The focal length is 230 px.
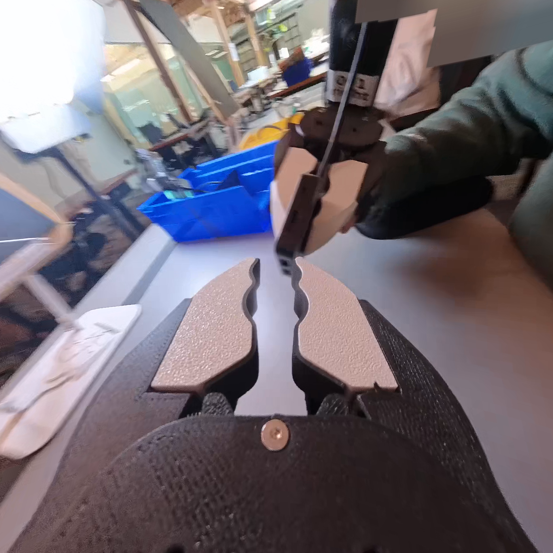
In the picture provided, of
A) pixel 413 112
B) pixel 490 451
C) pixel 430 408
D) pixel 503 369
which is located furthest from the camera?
pixel 413 112

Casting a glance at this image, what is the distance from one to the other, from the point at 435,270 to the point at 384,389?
0.252 metres

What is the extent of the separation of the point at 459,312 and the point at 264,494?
0.252 meters

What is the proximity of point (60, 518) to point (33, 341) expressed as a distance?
86.21 inches

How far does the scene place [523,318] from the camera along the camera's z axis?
19.9 cm

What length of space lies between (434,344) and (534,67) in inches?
12.08

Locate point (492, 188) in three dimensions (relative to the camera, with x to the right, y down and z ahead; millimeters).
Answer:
(273, -111, 293)

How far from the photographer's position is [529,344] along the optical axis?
0.184 m

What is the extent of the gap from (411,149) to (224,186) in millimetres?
388

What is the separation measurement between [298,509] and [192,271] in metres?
0.442

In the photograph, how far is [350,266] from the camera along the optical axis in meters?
0.313

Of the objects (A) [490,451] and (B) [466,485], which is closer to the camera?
(B) [466,485]

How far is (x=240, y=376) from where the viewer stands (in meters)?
0.069

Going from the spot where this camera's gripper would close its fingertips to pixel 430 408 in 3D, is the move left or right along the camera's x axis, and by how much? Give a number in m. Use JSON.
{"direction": "right", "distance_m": 0.039}

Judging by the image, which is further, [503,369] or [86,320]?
[86,320]

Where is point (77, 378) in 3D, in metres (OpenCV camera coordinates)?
(-0.289, 0.147, 0.336)

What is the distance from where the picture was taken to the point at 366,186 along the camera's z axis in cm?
18.0

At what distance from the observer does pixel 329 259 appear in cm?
33.8

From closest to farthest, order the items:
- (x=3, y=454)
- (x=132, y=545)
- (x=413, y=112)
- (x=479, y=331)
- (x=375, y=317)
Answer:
1. (x=132, y=545)
2. (x=375, y=317)
3. (x=479, y=331)
4. (x=3, y=454)
5. (x=413, y=112)

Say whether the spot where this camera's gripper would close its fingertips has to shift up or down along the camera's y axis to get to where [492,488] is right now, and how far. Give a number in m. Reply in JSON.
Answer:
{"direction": "down", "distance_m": 0.051}

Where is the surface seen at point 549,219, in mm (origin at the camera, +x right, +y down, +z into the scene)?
(249, -52, 212)

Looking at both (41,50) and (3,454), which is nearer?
(3,454)

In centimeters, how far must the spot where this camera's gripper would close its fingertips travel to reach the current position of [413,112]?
102.9

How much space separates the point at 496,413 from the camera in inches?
6.43

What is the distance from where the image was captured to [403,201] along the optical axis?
33.5 cm

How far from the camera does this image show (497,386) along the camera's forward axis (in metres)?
0.174

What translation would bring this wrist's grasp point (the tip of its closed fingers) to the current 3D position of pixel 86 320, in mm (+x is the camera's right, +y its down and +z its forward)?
(-365, 94, 301)
